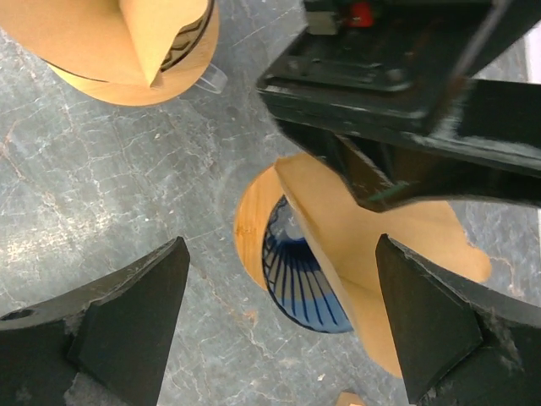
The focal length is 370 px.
Prompt: Give an estimate of the distance between the surface at (357, 140) and the surface at (307, 145). (in cm)
Response: 2.1 cm.

Prompt: Next, the distance between the surface at (171, 230) and the surface at (95, 35). (in cm)
Response: 20.6 cm.

Prompt: 10 cm — is the surface at (32, 16) closer than that to the camera? Answer yes or no.
Response: No.

